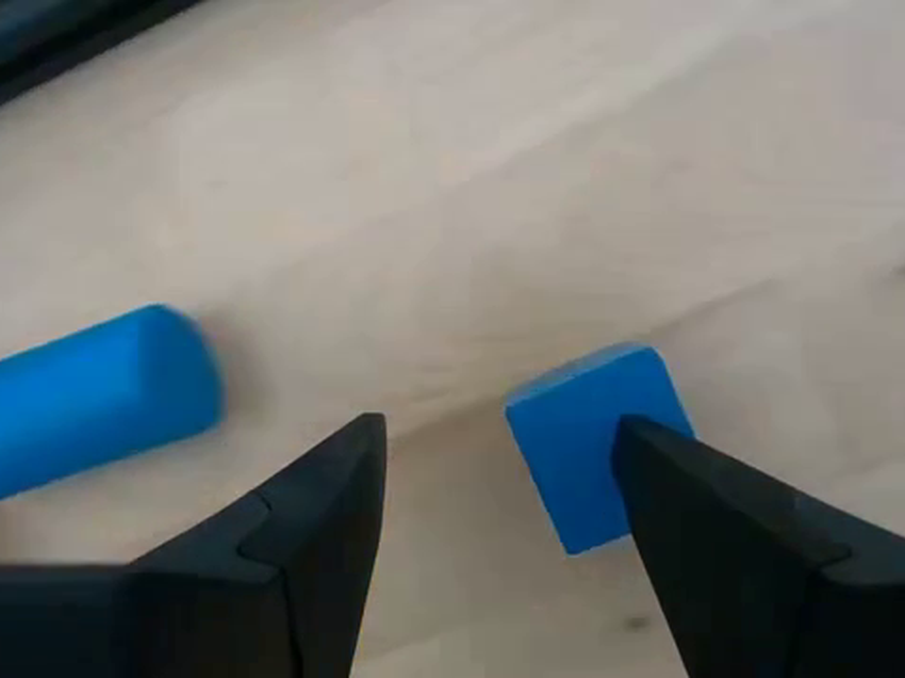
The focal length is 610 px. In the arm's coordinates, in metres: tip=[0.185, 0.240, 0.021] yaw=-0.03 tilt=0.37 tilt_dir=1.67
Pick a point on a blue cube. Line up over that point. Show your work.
Blue cube: pixel (594, 443)
Going straight down, the gripper lands at: (496, 433)
Offset right in the picture ≈ 0.017 m
Offset up in the picture ≈ 0.002 m
Picture right, in the arm's axes = (cos(yaw), sin(yaw)) = (cos(-0.03), sin(-0.03)) = (1.000, -0.030)
Picture up, in the arm's axes = (-sin(yaw), cos(yaw)) = (0.030, 1.000)
Move = offset right × picture right + offset up × picture up = 0.017 × (1.000, -0.030) + 0.002 × (0.030, 1.000) = (0.017, 0.001) m
Goal = tip + move = (0.185, 0.240) + (0.017, 0.001) = (0.202, 0.241) m
Length of the move = √(0.017² + 0.001²) = 0.017 m
Lined up before moving (within 0.02 m)? 0.017 < 0.02, so yes
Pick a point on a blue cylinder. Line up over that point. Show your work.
Blue cylinder: pixel (46, 413)
Going straight down, the gripper lands at: (496, 433)
Offset right in the picture ≈ -0.088 m
Offset up in the picture ≈ 0.006 m
Picture right, in the arm's axes = (cos(yaw), sin(yaw)) = (cos(-0.03), sin(-0.03)) = (1.000, -0.030)
Picture up, in the arm's axes = (-sin(yaw), cos(yaw)) = (0.030, 1.000)
Move = offset right × picture right + offset up × picture up = -0.088 × (1.000, -0.030) + 0.006 × (0.030, 1.000) = (-0.088, 0.009) m
Goal = tip + move = (0.185, 0.240) + (-0.088, 0.009) = (0.097, 0.249) m
Length of the move = √((-0.088)² + 0.009²) = 0.088 m
Lined up before moving (within 0.02 m)? 0.088 ≥ 0.02, so no
